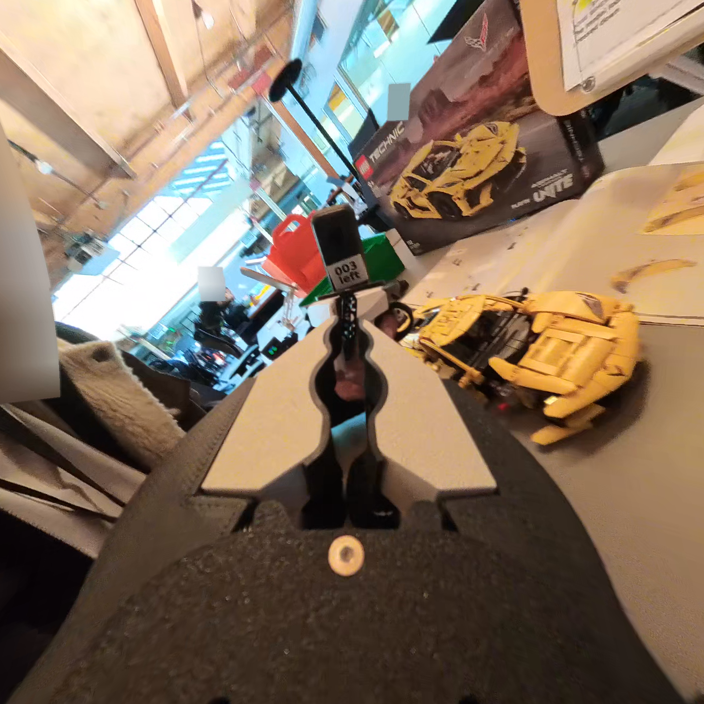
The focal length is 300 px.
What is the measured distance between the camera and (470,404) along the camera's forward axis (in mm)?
85

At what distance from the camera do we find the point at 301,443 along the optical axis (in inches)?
2.91

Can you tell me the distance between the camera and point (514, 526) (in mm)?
57

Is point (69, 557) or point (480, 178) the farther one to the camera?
point (480, 178)

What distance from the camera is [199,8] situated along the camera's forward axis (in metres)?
3.344

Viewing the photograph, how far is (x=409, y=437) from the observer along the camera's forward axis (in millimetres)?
75

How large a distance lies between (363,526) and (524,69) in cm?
55.7

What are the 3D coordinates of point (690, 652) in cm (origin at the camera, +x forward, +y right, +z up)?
(12.5, 14.3, -12.7)

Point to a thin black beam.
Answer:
[347, 316]

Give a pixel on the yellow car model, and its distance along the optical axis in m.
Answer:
[533, 358], 0.234 m

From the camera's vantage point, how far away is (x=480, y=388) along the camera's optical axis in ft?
0.924

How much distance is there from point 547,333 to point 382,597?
0.254 meters

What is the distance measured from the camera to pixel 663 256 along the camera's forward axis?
0.837 ft

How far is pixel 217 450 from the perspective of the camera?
0.236 ft

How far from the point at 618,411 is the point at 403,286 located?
0.479 meters

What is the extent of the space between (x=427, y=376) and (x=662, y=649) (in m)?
0.171

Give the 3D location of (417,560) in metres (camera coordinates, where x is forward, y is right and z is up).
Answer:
(0.049, 0.011, -0.035)

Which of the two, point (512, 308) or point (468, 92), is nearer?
point (512, 308)

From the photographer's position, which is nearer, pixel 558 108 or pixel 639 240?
pixel 639 240
